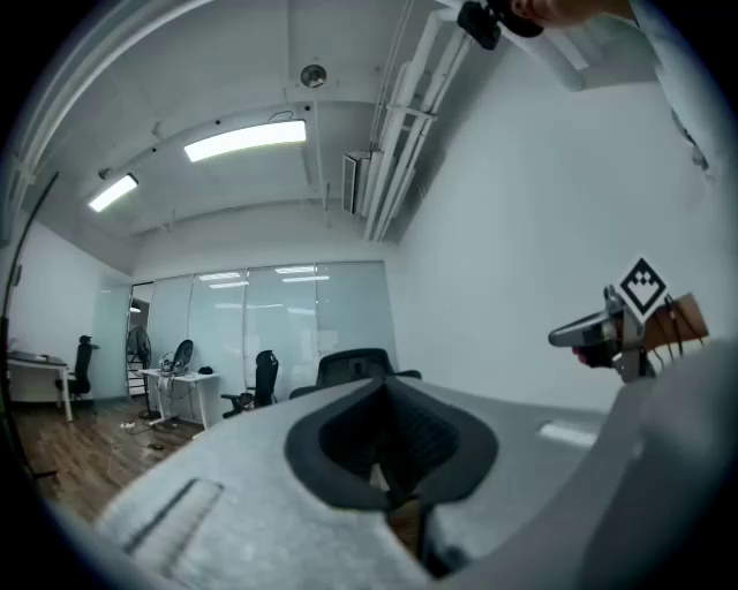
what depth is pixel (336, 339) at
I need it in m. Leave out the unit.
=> 2.38
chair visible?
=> Yes.
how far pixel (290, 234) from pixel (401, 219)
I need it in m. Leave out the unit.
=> 1.87
